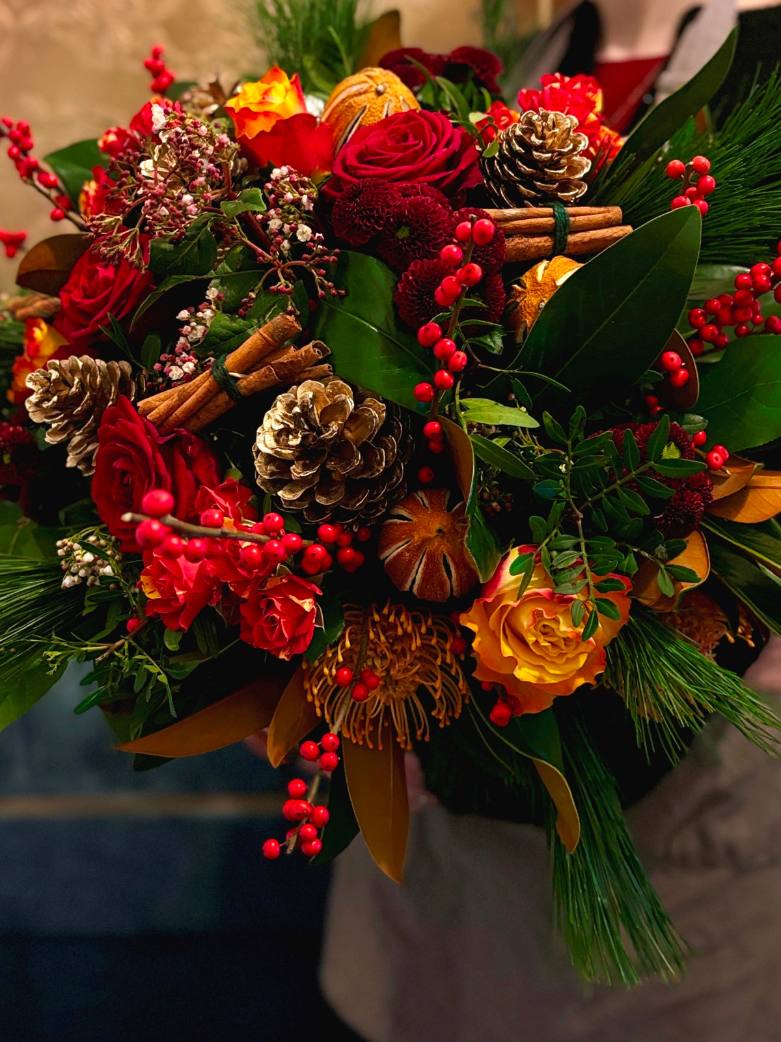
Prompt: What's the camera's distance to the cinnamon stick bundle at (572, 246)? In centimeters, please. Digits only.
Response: 43.5

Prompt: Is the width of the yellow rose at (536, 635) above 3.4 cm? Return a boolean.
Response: True

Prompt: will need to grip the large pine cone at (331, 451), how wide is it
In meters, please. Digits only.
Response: 0.063

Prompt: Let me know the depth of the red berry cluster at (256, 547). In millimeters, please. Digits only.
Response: 361

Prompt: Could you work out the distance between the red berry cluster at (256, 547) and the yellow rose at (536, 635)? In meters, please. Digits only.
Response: 0.120

